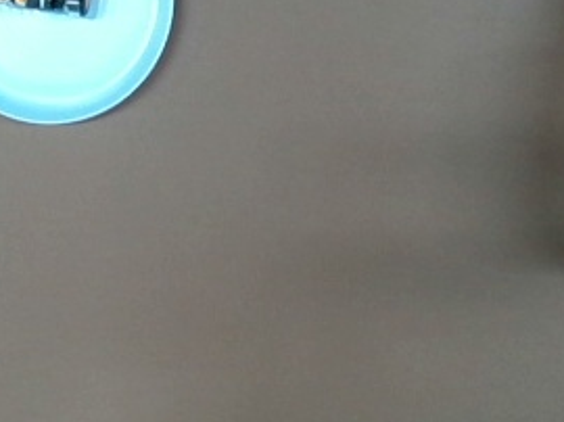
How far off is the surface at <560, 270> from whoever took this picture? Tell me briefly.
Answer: Around 65.5 centimeters.
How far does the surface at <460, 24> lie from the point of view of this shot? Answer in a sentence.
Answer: The camera is 60.9 centimeters from the surface at <460, 24>.
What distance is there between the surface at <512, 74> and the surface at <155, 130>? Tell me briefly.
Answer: Roughly 27.1 centimeters in a straight line.
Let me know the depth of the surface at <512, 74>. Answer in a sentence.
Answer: I'd say 62.0 centimeters.
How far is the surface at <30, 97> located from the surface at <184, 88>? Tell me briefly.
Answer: Looks like 11.6 centimeters.
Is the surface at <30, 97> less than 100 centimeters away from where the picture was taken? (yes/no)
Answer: yes
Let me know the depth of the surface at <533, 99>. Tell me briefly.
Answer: Estimated at 62.5 centimeters.
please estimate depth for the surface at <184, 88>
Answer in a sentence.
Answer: The surface at <184, 88> sits about 60.4 centimeters away.
